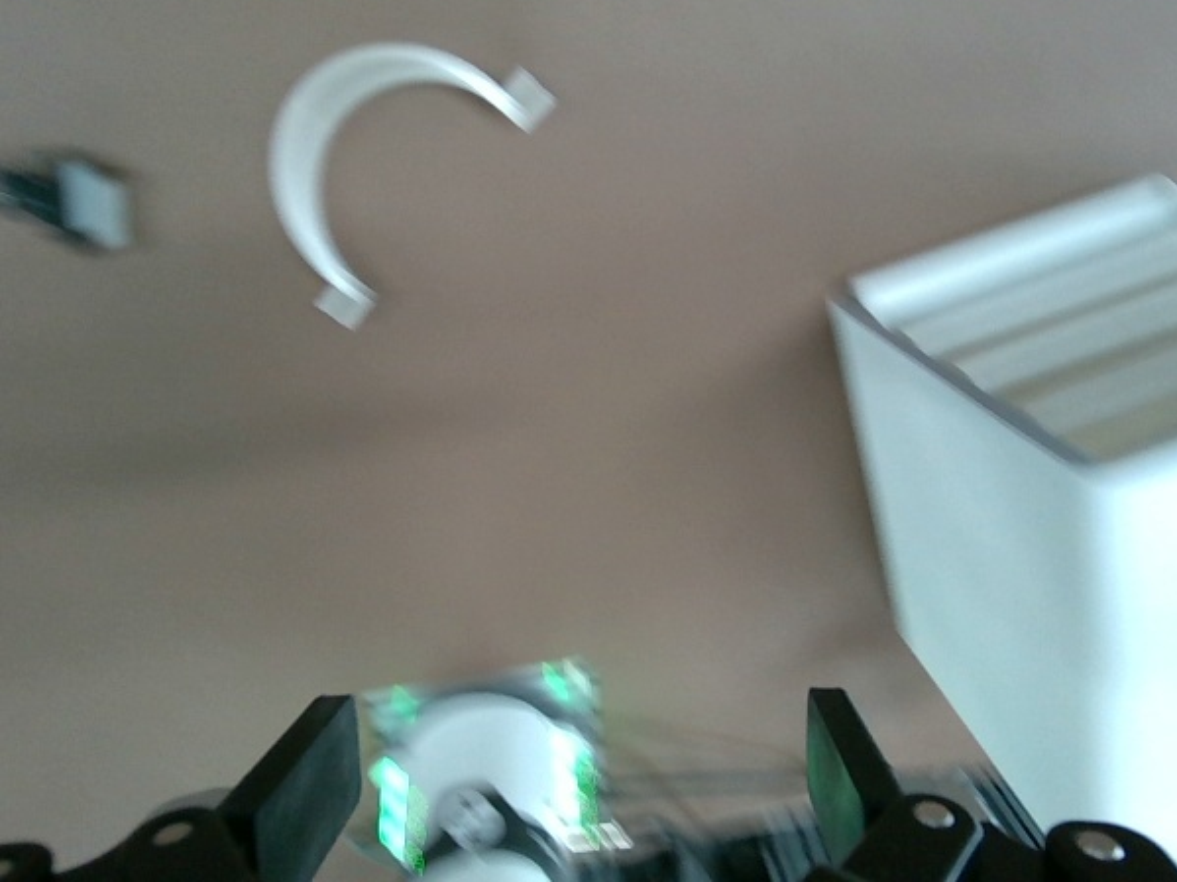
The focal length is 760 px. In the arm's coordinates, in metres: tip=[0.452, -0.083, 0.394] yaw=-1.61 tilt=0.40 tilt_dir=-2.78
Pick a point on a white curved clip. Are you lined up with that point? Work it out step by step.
White curved clip: pixel (350, 77)
Going straight down, the gripper lands at: (524, 260)
Gap right in the image ≈ -0.094 m
Gap up in the image ≈ 0.116 m
Image right, in the arm's axes = (cos(yaw), sin(yaw)) = (cos(-1.61), sin(-1.61)) = (-0.039, -0.999)
Image up, in the arm's axes = (-sin(yaw), cos(yaw)) = (0.999, -0.039)
Move = gap right · image right + gap up · image up = -0.094 · (-0.039, -0.999) + 0.116 · (0.999, -0.039) = (0.120, 0.089) m
New position = tip + move = (0.452, -0.083) + (0.120, 0.089) = (0.572, 0.006) m
Distance to move = √(0.120² + 0.089²) = 0.149 m
Lined up (within 0.02 m)? 0.149 ≥ 0.02, so no
